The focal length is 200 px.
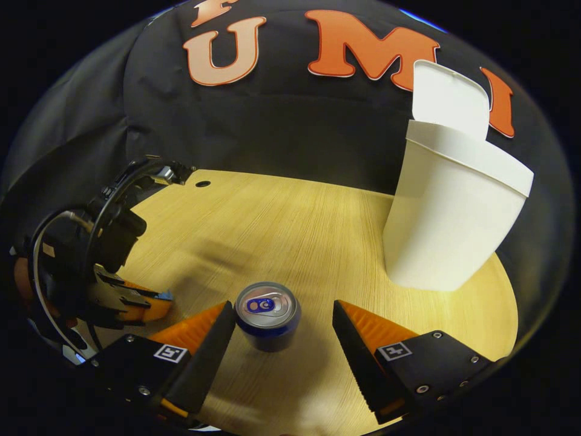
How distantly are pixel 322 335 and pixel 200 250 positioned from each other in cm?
27.7

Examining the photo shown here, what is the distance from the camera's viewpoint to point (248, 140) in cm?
56.8

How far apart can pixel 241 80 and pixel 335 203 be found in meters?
0.48

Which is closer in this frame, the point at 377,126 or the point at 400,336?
the point at 400,336

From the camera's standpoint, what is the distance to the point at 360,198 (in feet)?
1.76

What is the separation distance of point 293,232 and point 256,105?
41.8 cm

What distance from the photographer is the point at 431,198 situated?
0.20 metres

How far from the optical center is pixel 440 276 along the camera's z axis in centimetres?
23.3

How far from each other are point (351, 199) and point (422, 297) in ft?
1.17

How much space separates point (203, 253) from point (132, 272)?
16.1cm

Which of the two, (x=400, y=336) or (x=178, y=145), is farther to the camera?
(x=178, y=145)

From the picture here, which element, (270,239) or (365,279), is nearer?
(365,279)

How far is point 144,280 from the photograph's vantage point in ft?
0.85

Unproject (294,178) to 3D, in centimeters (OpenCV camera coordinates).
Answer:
(1.4, -15.2, 64.3)

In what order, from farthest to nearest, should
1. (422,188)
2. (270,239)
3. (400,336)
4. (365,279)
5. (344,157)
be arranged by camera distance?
(344,157)
(270,239)
(365,279)
(422,188)
(400,336)

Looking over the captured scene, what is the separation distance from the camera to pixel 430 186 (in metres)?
0.20

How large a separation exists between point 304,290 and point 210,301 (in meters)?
0.14

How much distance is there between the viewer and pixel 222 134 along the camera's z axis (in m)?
0.57

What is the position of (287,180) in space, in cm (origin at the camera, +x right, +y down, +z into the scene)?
(-0.8, -14.1, 63.6)

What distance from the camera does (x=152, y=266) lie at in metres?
0.29

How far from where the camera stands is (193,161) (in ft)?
2.09

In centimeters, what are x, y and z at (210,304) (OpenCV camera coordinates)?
(-11.6, 14.4, 24.3)

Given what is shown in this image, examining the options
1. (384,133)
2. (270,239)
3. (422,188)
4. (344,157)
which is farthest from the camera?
(344,157)
